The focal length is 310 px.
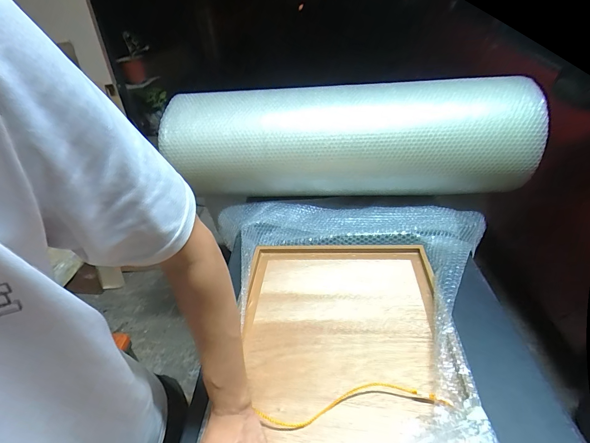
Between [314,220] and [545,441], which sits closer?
[545,441]

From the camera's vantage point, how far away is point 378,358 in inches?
21.15

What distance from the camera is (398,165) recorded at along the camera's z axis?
80.6 centimetres

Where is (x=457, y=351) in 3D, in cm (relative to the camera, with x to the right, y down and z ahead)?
(27.9, 22.3, 52.2)

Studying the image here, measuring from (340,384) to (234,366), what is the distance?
0.665 ft

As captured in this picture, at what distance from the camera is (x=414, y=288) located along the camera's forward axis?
654mm

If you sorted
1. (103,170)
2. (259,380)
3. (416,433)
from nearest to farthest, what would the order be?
(103,170), (416,433), (259,380)

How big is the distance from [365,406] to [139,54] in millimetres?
2073

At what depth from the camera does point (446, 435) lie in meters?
0.42

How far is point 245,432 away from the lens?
1.340ft

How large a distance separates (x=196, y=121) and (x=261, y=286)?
0.49 metres

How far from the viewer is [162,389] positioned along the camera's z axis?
542mm

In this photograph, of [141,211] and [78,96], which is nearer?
[78,96]

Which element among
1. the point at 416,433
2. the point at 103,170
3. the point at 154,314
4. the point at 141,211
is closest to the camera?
the point at 103,170

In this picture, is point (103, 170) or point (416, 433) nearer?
point (103, 170)

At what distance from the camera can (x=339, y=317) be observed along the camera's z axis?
0.61 m

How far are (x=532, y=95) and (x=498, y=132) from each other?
134mm

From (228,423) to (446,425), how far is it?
1.016 feet

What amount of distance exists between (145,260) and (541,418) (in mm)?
608

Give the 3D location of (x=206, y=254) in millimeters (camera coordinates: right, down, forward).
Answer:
(-101, 38, 349)

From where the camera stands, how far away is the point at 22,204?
18.8 centimetres

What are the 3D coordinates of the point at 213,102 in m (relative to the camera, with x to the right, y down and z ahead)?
(-0.235, -0.342, 0.875)

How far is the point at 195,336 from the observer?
39.1 cm
